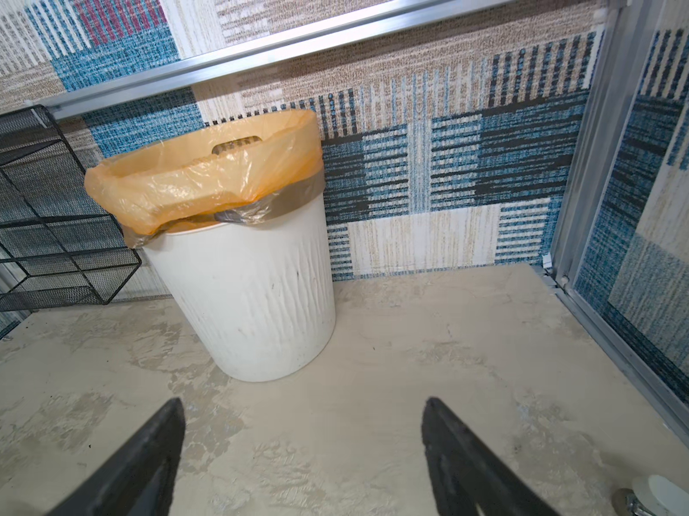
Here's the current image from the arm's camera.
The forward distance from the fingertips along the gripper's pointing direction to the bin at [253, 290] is 8 inches.
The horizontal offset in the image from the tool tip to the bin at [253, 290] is 2 inches left.
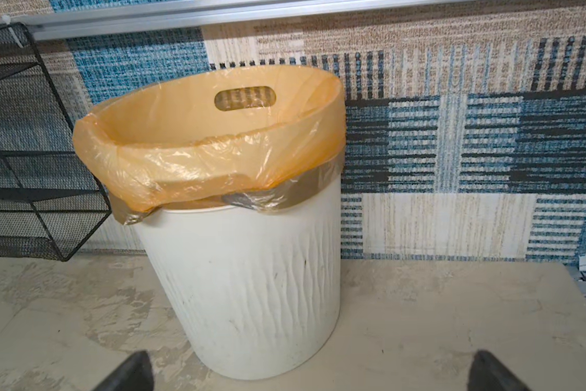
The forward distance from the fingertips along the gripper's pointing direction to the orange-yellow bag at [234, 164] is 7 inches.
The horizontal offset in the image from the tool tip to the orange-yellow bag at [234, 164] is 2 inches left.
